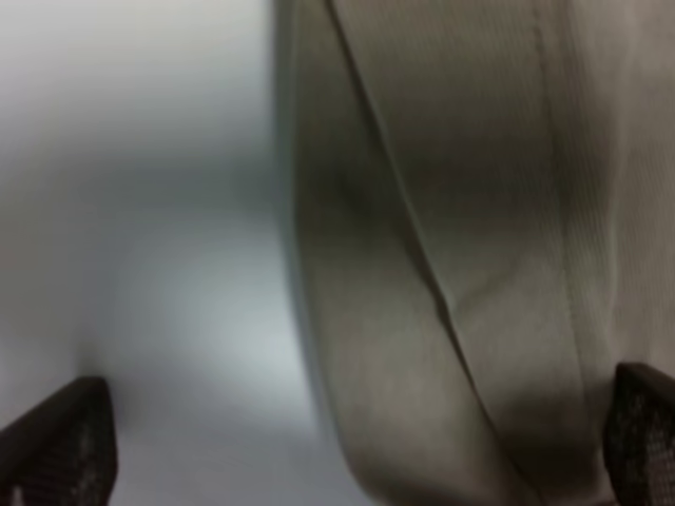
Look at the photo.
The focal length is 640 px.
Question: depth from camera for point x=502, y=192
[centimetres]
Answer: 11.0 cm

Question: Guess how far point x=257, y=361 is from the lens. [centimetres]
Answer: 13.0 cm

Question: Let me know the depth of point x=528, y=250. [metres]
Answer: 0.113 m

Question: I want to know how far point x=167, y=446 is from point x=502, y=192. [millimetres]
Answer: 87 mm

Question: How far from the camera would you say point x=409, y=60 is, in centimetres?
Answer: 10.0 cm

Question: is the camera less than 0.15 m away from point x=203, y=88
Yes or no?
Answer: yes

